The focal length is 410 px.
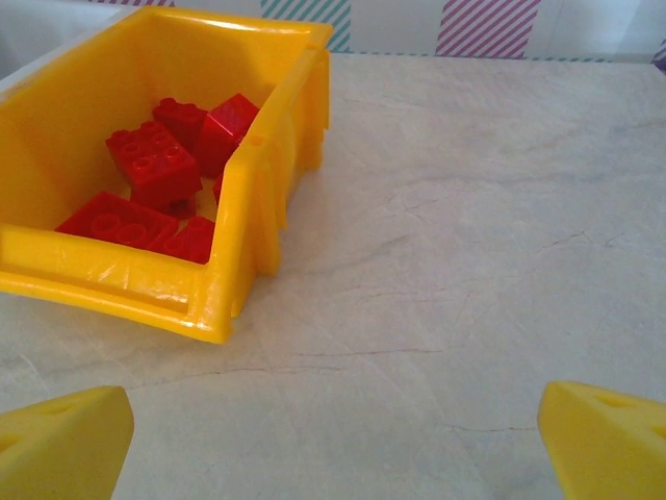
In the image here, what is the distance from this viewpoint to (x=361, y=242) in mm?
224

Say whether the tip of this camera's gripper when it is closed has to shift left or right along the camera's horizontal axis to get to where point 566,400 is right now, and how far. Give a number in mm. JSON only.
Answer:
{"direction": "right", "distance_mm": 48}

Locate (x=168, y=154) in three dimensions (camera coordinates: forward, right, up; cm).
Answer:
(20.9, -8.2, 5.0)

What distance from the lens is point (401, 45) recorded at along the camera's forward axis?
1.342ft

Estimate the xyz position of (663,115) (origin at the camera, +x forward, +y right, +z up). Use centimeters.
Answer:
(31.8, 26.3, 10.7)

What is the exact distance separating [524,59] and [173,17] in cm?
31.7

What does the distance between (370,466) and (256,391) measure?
0.053 meters

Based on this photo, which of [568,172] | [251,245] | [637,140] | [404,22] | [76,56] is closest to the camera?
[251,245]

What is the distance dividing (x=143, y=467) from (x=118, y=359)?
49 mm

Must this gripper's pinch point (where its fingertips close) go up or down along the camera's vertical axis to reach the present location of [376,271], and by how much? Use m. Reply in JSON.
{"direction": "up", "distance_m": 0.025}

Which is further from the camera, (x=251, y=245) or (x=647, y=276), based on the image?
(x=647, y=276)

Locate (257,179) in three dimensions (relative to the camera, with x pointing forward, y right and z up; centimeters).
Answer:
(15.3, -2.6, 2.7)

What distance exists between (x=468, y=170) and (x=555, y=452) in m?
0.209

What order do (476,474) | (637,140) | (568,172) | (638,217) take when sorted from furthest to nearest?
(637,140) → (568,172) → (638,217) → (476,474)

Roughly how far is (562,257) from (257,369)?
168 millimetres

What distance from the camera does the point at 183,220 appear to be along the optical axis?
0.230m

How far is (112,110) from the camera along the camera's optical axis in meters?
0.226

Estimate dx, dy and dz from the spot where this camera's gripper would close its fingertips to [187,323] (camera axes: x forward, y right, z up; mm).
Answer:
(60, -54, 8)

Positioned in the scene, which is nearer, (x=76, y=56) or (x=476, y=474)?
(x=476, y=474)

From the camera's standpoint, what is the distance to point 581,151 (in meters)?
0.284

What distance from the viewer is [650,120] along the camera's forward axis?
1.026ft

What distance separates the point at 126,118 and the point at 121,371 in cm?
14.7

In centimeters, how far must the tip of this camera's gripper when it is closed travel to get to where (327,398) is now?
7.7

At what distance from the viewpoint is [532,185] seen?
0.258m

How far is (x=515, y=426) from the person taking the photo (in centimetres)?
15.9

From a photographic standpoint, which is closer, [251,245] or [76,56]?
[251,245]

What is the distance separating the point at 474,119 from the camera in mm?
312
